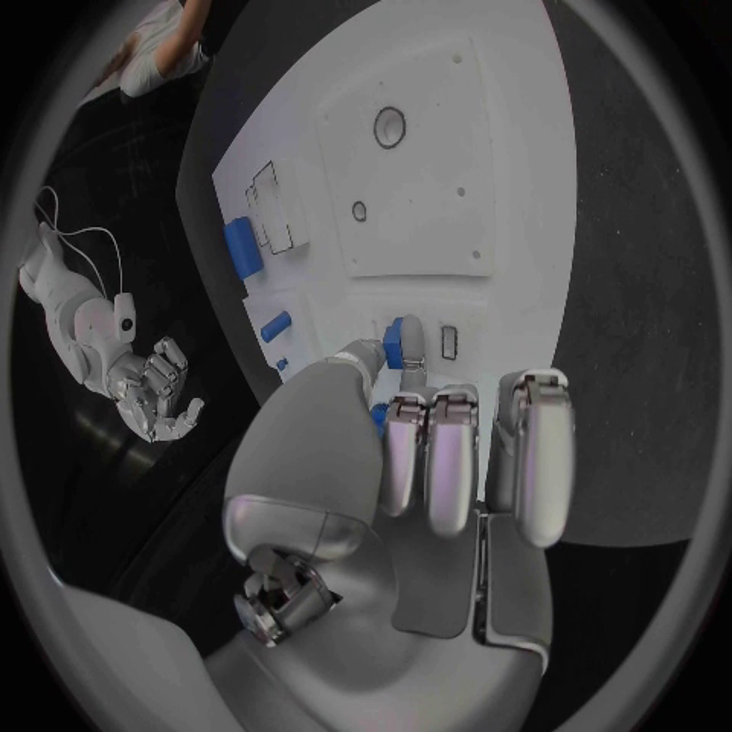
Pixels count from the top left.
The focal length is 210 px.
Work out how far the board at (459, 170) is from the camera's viewpoint. Depth: 0.087 metres.
Estimate how far the spot at pixel (447, 345) lies from the board at (459, 170) in the physical scene. roughly 0.095 metres
For the spot at pixel (395, 244) and the spot at pixel (345, 298), whose distance to the camera is larger? The spot at pixel (345, 298), it's more distant.
